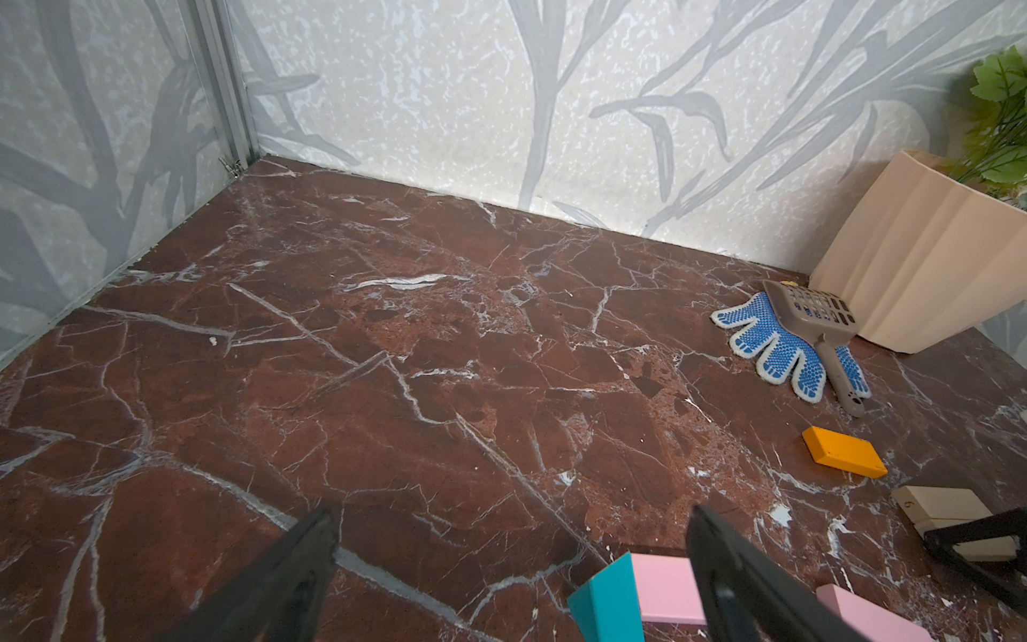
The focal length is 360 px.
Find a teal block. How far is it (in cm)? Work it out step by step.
Position in the image: (604, 603)
Opposite edges: (569, 609), (637, 597)
Apparent size = sqrt((637 - 569)**2 + (609 - 597)**2) = 69 px
Actual size ~ 3.8 cm
Depth = focal length * actual size / apparent size = 360 * 3.8 / 69 = 19.8 cm
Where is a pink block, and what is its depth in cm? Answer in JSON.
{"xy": [875, 620], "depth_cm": 22.6}
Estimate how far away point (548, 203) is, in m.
0.552
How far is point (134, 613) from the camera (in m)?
0.169
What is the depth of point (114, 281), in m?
0.288
